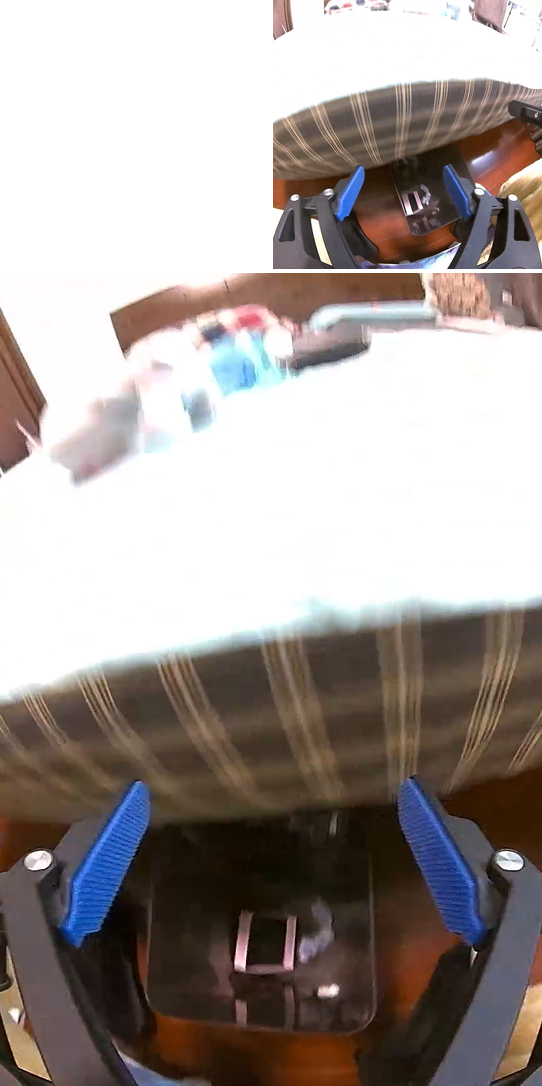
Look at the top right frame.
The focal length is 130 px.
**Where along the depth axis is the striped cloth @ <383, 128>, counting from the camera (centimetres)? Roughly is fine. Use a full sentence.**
The striped cloth @ <383, 128> has a depth from the camera of 13 centimetres.

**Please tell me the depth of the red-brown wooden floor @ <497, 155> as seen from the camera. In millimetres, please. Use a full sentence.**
From the viewpoint of this photo, the red-brown wooden floor @ <497, 155> is 597 millimetres away.

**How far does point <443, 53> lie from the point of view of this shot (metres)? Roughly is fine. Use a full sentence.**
The range from the camera to point <443, 53> is 0.10 metres.

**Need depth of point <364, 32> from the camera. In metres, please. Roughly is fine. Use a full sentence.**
In camera coordinates, point <364, 32> has a depth of 0.08 metres.

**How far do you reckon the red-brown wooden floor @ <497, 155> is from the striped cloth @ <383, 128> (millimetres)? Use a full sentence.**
distance from the red-brown wooden floor @ <497, 155> to the striped cloth @ <383, 128> is roughly 727 millimetres

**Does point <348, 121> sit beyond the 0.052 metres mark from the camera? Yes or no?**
yes

